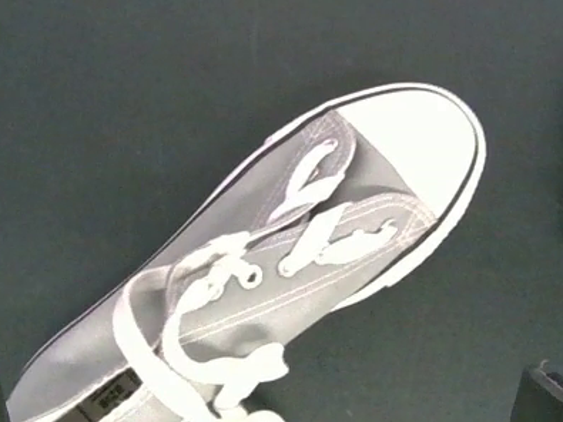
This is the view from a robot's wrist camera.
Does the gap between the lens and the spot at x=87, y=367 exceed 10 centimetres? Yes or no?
Yes.

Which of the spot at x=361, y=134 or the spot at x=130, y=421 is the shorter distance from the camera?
The spot at x=130, y=421.

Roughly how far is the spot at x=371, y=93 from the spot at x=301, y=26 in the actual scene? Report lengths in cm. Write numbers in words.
Eight centimetres.

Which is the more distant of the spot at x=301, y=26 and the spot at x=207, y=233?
The spot at x=301, y=26.

